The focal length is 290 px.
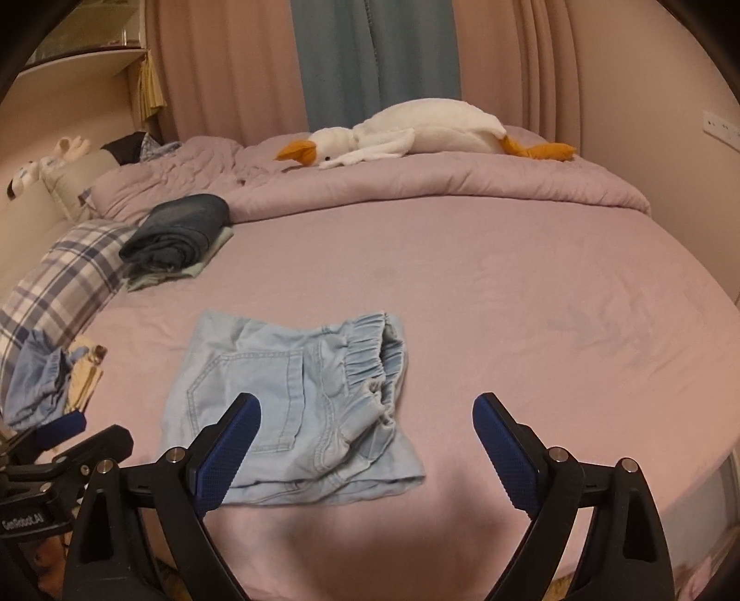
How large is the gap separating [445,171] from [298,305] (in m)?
0.470

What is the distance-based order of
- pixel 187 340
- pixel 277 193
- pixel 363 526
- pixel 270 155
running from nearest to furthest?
pixel 363 526 < pixel 187 340 < pixel 277 193 < pixel 270 155

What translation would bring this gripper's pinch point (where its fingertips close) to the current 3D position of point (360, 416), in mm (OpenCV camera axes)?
(-7, 22, 32)

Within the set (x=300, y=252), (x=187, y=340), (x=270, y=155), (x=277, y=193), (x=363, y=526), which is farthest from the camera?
(x=270, y=155)

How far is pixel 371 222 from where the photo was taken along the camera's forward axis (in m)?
0.541

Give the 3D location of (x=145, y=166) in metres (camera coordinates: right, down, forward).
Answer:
(-0.828, -0.559, 0.700)

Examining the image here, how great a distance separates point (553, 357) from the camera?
252 mm

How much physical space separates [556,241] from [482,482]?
0.436 meters

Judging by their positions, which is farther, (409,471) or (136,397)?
(136,397)

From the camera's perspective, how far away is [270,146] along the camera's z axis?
3.323ft

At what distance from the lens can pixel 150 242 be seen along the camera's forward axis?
443 mm

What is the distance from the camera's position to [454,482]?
0.182 meters

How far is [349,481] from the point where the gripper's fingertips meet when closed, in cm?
9.5

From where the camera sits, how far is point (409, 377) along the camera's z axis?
0.863ft

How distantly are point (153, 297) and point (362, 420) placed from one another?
0.531 meters

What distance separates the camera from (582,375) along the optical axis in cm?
22.8

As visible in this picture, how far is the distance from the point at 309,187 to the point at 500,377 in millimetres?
577

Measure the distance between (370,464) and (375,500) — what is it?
0.032 m

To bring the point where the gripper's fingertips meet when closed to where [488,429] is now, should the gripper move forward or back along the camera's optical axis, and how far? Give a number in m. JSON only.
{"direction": "back", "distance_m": 0.039}

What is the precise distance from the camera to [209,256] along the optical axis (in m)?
0.526

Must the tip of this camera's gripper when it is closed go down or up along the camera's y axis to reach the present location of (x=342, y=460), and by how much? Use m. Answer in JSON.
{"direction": "down", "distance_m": 0.056}

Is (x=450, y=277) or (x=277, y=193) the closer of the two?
(x=450, y=277)

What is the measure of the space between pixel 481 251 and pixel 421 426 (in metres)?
0.304

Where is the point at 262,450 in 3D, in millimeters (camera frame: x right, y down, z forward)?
(-89, 110, 207)

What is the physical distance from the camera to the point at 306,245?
0.502 m

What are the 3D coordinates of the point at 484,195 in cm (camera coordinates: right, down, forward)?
(27.0, -28.7, 58.9)

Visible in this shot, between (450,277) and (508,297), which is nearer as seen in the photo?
(508,297)
